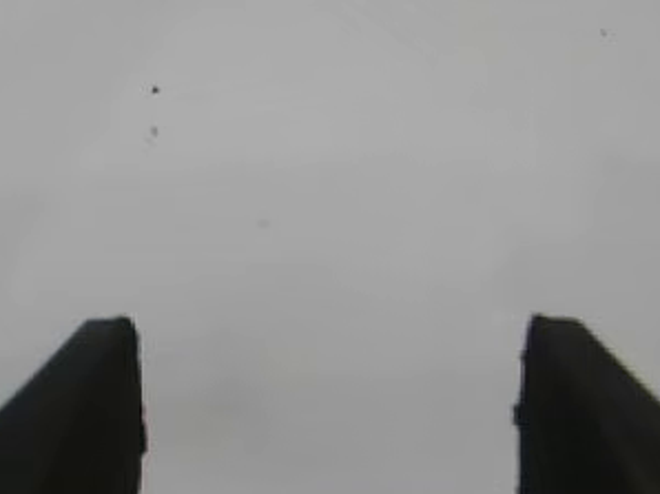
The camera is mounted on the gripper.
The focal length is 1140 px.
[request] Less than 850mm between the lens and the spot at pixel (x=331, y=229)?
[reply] Yep
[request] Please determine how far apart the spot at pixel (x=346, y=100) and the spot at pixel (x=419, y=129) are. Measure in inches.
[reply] About 1.2in
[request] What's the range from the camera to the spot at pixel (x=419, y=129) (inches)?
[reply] About 16.4in
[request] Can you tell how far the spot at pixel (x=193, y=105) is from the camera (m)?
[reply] About 0.429m
